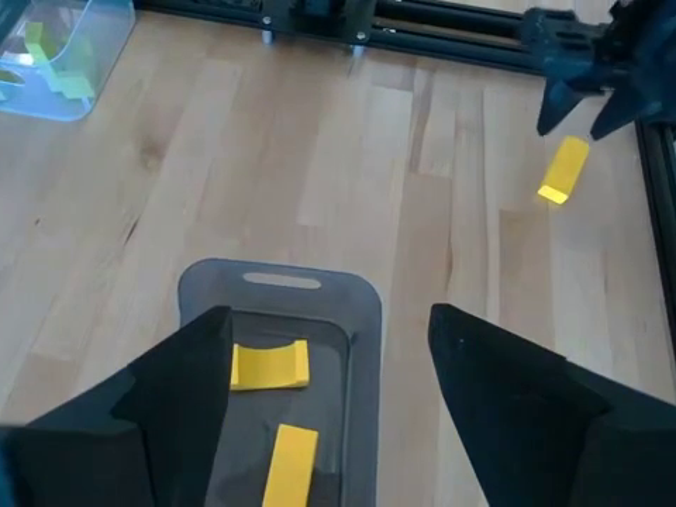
(1) what is distance of pixel <34, 35> to the camera
Measure in inches.
Solution: Pixel <34, 35> is at a depth of 16.8 inches.
(2) What's the distance to pixel <616, 76> from the camera position (inches)?
Solution: Seen from the camera, pixel <616, 76> lies at a depth of 13.5 inches.
(3) Not the pixel distance, the real one: how far is pixel <630, 292> from pixel <452, 73> (inches)?
Solution: Measured in 3D, the distance from pixel <630, 292> to pixel <452, 73> is 11.3 inches.
(4) I'd like the distance from the camera to pixel <630, 292>. Measure in inches.
Solution: In this image, the depth of pixel <630, 292> is roughly 16.9 inches.
(5) Give me the depth of pixel <438, 333>. Measure in inches.
Solution: The scene depth at pixel <438, 333> is 4.3 inches.
(6) Measure how far pixel <438, 333> and pixel <259, 354> are from each other. Measure in inches.
Solution: The Euclidean distance from pixel <438, 333> to pixel <259, 354> measures 10.5 inches.
